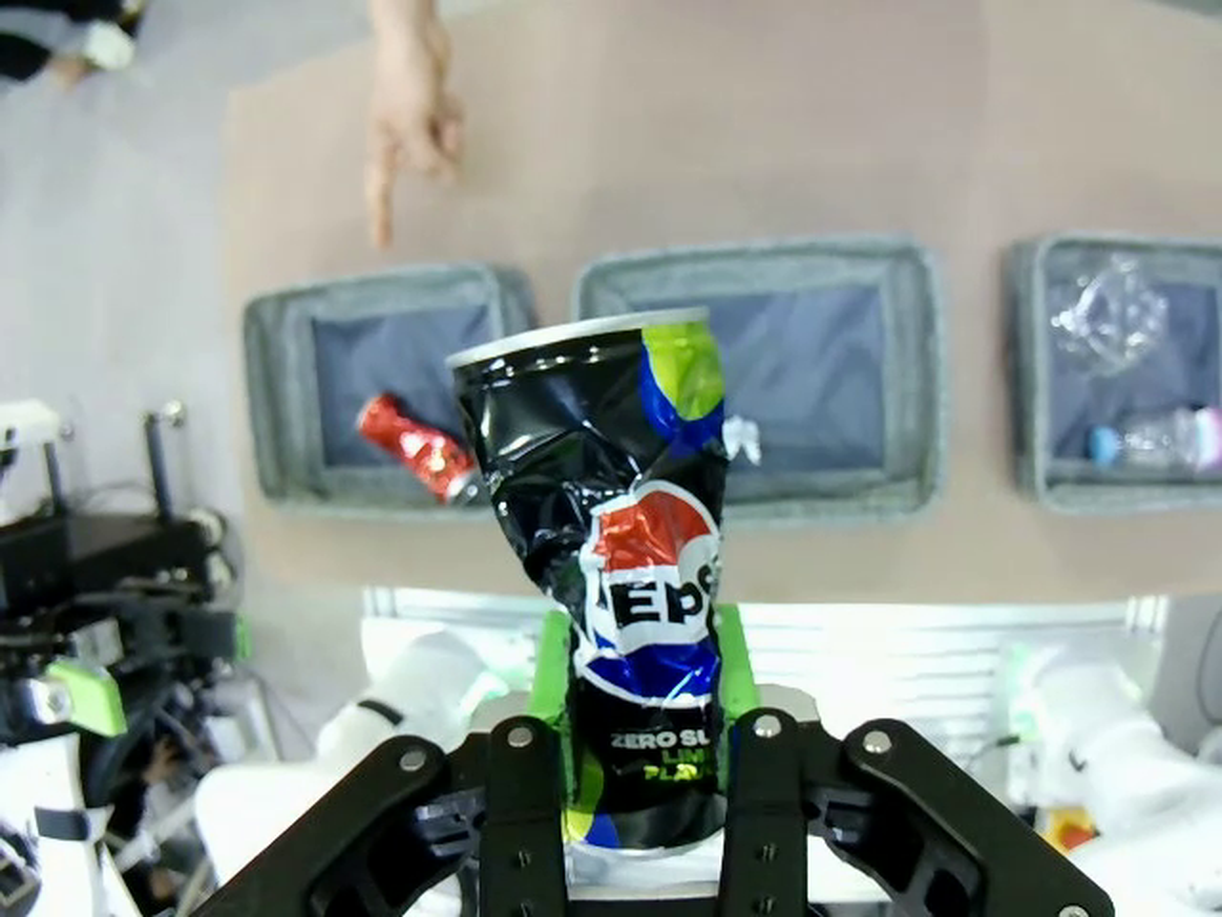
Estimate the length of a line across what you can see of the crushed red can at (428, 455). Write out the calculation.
Real span ≈ 13.1 cm
Opposite edges: (368, 404), (472, 491)
Apparent span = √((472 - 368)² + (491 - 404)²) = 136 px
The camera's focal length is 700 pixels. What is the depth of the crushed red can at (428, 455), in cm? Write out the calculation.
Distance = focal length × real span / apparent span = 700 × 13.1 / 136 = 67.4 cm
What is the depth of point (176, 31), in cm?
168.3
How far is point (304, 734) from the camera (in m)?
2.02
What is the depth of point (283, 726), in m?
2.04
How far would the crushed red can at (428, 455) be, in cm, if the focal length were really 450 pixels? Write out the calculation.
Distance = focal length × real span / apparent span = 450 × 13.1 / 136 = 43.3 cm
